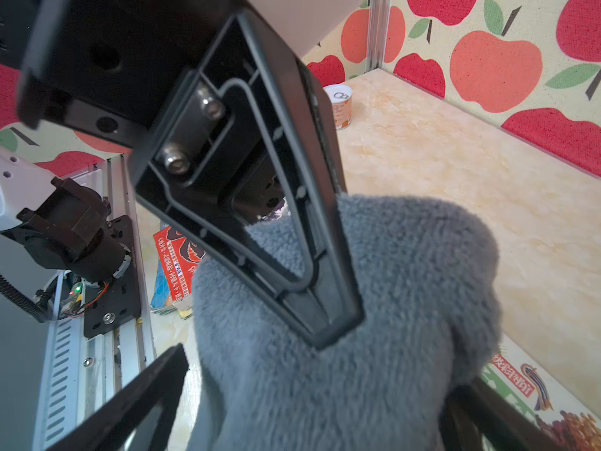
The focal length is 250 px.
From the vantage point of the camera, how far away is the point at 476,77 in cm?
55.7

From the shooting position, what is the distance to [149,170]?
0.076 metres

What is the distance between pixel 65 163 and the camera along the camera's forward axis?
57.1cm

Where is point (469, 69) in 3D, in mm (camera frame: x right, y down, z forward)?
(384, -331, 563)

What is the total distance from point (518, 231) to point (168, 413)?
0.476m

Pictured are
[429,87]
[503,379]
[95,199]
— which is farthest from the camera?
[429,87]

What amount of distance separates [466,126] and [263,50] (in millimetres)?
636

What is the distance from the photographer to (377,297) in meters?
0.060

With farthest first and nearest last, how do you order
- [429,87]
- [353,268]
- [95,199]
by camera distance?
[429,87], [95,199], [353,268]

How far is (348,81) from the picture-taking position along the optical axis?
0.733 m

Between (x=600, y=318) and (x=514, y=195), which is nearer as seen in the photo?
(x=600, y=318)

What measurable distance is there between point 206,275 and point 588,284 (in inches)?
18.51

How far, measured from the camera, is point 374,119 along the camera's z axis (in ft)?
1.974

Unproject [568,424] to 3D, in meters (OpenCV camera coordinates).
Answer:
(0.258, 0.179, 0.245)

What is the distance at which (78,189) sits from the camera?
30.8cm

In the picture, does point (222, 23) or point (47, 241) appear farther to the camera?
point (47, 241)

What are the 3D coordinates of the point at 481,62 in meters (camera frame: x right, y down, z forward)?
(0.394, -0.331, 0.537)

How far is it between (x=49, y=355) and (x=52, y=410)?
7.2 cm

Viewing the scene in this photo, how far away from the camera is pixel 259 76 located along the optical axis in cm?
6.1

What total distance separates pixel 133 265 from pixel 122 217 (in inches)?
4.52

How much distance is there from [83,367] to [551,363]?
555mm

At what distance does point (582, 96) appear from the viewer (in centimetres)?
43.1

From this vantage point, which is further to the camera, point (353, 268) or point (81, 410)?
point (81, 410)
